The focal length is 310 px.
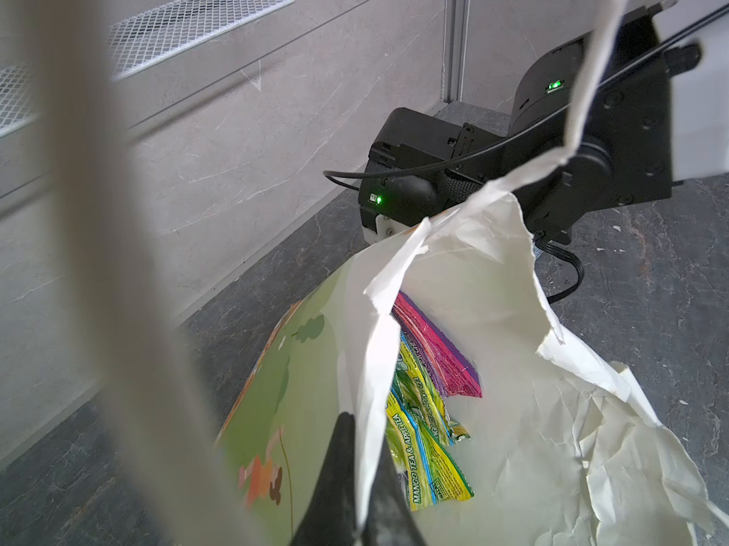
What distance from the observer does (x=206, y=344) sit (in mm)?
417

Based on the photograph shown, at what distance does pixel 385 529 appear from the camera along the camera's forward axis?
0.059 metres

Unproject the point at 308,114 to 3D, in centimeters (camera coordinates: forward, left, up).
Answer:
(47.2, 8.9, 23.5)

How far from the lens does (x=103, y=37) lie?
27.5cm

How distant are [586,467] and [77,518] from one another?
1.599 feet

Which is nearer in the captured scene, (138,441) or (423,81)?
(138,441)

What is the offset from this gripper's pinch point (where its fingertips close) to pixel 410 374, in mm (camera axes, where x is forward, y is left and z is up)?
(154, -40, -29)

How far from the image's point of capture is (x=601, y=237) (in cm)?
41.9

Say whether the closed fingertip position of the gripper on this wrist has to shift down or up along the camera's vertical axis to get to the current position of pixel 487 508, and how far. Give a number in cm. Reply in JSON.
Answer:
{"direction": "down", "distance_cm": 13.3}

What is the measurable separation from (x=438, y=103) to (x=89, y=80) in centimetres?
63.1

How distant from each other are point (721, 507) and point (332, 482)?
375 mm

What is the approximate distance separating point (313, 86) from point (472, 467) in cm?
49.4

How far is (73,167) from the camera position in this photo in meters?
0.305

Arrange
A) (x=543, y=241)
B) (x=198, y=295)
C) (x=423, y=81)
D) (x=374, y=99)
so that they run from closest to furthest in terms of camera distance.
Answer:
1. (x=543, y=241)
2. (x=198, y=295)
3. (x=374, y=99)
4. (x=423, y=81)

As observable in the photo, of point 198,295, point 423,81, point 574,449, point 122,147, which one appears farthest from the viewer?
point 423,81

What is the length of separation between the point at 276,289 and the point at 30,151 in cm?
28.4

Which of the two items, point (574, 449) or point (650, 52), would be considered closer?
point (650, 52)

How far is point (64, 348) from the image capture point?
0.376 m

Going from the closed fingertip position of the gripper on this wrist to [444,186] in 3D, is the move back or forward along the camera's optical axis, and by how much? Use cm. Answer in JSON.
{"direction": "forward", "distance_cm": 9.6}

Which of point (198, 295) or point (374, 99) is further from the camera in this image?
point (374, 99)

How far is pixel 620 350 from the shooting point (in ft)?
1.103

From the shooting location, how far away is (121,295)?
394mm

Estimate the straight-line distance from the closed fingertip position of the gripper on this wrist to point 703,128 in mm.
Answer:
172

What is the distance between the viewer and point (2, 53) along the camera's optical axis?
9.43 inches

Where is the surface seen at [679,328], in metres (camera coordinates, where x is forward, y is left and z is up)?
(0.340, -0.342, -0.056)

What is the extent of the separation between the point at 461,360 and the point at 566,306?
0.189 meters

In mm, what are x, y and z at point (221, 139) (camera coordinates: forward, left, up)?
(396, 190, 166)
